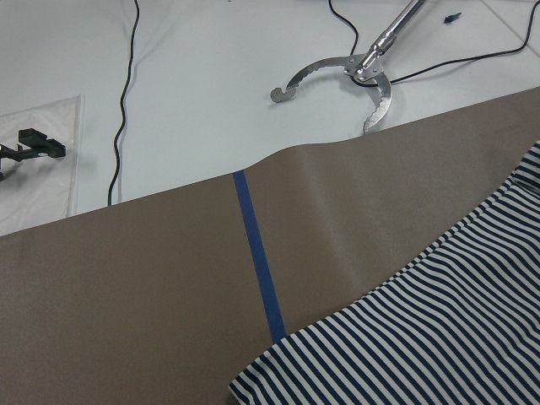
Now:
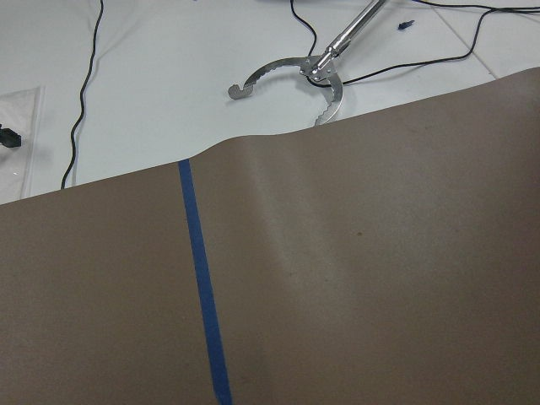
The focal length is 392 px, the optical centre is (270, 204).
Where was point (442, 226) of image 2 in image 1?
[523, 239]
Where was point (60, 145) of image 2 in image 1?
[104, 154]
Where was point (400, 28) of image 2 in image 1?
[446, 21]
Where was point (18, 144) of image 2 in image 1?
[63, 154]
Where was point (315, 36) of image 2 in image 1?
[356, 33]
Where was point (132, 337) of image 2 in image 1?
[199, 360]
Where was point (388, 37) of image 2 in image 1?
[434, 31]
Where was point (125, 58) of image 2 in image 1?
[163, 63]
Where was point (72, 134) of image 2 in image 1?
[115, 143]
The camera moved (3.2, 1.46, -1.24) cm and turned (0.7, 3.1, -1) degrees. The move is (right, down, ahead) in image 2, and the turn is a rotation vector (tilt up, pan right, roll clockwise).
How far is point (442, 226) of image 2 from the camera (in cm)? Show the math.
Same point in image 1: (523, 239)
Lens distortion: small
With the camera's turn undone = (523, 239) rotated by (-0.7, -3.1, 1) degrees = (494, 247)
Shift in x = 494 - 442 = 52 px
Pixels from centre = 494 - 270 = 224 px
Depth = (focal length * move right - pixels from centre * move ahead) / shift = (392 * 3.2 - 224 * (-1.24)) / 52 = (1254.4 - (-277.76)) / 52 = 1532.16 / 52 = 29.5 cm
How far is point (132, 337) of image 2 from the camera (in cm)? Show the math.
Same point in image 1: (199, 360)
Lens distortion: small
With the camera's turn undone = (199, 360) rotated by (-0.7, -3.1, 1) degrees = (174, 366)
Shift in x = 174 - 132 = 42 px
Pixels from centre = 174 - 270 = -96 px
Depth = (focal length * move right - pixels from centre * move ahead) / shift = (392 * 3.2 - (-96) * (-1.24)) / 42 = (1254.4 - 119.04) / 42 = 1135.36 / 42 = 27.0 cm
